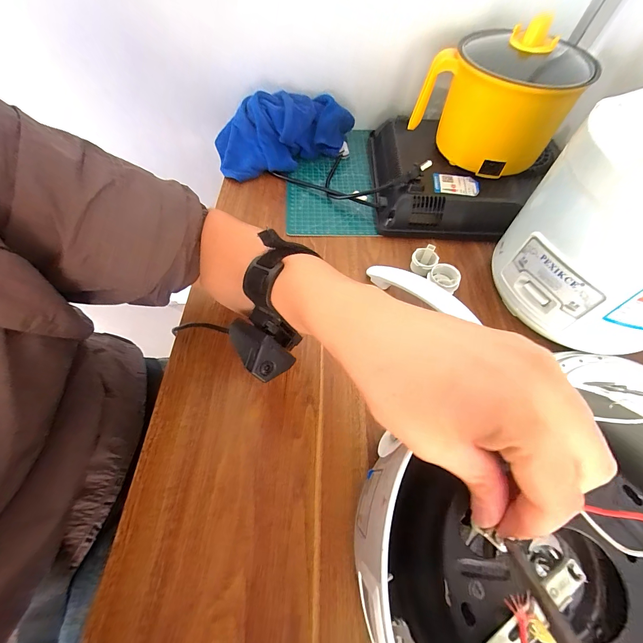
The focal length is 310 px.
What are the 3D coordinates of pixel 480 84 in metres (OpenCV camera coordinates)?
(0.196, -0.292, 0.384)

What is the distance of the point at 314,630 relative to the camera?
0.246 metres

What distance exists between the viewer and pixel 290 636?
0.799ft

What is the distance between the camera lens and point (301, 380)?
35.1cm

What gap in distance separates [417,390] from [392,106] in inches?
30.37

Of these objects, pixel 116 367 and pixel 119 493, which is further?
pixel 116 367

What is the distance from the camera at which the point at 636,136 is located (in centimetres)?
29.8

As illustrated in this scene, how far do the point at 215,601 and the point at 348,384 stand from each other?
0.216 m

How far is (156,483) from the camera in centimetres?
29.3

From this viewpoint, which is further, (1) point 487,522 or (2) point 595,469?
(1) point 487,522

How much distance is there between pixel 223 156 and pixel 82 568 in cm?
60.8

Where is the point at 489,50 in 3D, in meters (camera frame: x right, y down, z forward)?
(0.220, -0.355, 0.409)

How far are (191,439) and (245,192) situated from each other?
1.322ft

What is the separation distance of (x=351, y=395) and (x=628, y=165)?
36.9 cm

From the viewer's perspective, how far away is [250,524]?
278 millimetres

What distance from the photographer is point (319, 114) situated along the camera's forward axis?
0.546 meters

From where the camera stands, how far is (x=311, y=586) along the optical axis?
26.0cm

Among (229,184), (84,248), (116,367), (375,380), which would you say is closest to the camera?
(375,380)

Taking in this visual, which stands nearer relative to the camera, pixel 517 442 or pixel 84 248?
pixel 517 442

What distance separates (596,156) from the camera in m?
0.273

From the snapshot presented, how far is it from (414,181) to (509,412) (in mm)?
402

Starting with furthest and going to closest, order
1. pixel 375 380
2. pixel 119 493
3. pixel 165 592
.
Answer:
pixel 119 493, pixel 165 592, pixel 375 380

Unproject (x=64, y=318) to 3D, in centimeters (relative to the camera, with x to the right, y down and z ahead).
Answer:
(-19.9, -0.3, 24.1)
